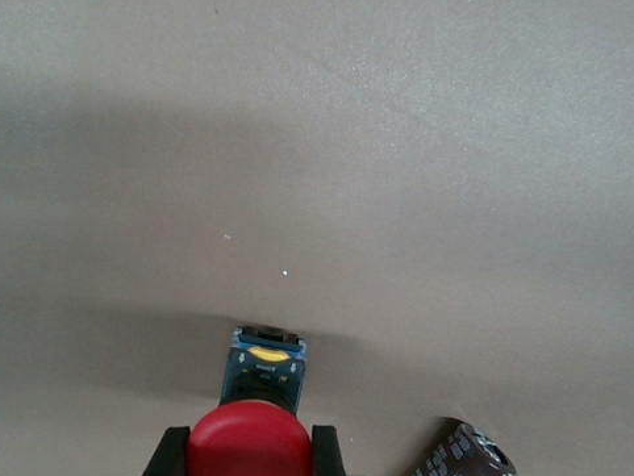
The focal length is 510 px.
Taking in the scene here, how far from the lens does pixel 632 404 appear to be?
9.51 inches

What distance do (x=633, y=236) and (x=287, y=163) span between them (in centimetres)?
14.8

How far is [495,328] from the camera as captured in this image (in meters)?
0.226

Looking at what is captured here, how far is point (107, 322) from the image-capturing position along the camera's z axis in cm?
20.8

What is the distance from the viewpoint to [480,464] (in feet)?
0.705

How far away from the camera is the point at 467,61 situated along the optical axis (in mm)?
198

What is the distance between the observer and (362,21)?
0.628ft

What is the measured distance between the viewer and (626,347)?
0.234 meters

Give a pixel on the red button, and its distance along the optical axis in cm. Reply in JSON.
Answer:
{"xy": [250, 462], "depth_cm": 14.2}

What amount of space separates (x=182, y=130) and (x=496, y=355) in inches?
6.48

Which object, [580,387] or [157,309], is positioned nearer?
[157,309]

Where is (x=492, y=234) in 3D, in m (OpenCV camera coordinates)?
(0.072, -0.001, 0.216)

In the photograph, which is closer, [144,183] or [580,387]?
[144,183]

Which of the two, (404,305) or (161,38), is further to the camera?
(404,305)

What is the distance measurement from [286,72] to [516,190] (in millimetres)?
103

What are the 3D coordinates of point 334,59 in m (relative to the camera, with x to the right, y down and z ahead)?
(0.006, -0.066, 0.194)

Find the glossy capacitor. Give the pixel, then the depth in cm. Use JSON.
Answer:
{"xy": [457, 463], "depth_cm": 21.8}

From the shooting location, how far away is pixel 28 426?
0.215m

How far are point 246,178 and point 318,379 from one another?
3.68 inches
